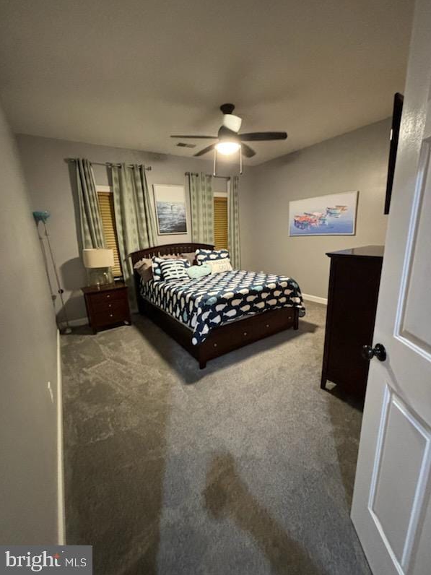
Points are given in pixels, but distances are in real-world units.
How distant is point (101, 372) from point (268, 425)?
1788 millimetres

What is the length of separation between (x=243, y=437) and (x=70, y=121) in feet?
12.3

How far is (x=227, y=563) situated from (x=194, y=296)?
1.93 m

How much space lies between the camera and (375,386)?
0.95 metres

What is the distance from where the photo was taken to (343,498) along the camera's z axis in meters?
1.26

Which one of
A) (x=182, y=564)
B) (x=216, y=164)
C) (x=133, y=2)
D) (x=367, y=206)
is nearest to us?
(x=182, y=564)

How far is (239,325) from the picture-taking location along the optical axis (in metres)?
2.71

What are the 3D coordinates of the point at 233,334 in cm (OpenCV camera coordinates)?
(21, 54, 268)

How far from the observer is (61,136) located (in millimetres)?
3156

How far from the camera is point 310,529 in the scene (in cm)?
114

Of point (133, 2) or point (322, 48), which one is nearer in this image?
point (133, 2)

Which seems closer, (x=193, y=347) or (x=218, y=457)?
(x=218, y=457)

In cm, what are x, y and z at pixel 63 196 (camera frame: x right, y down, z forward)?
(-221, -132, 340)

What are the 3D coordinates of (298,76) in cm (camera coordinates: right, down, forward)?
(74, -188, 209)

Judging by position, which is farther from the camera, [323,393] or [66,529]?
[323,393]

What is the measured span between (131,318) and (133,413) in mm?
2022

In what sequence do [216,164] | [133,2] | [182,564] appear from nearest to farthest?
[182,564] < [133,2] < [216,164]

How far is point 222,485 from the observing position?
135 centimetres

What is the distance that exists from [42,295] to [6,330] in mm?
1675

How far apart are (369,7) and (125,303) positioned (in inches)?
146

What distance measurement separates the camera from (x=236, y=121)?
2450mm

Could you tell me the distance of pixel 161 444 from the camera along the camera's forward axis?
1628 millimetres

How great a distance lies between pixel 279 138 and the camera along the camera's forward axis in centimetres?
249
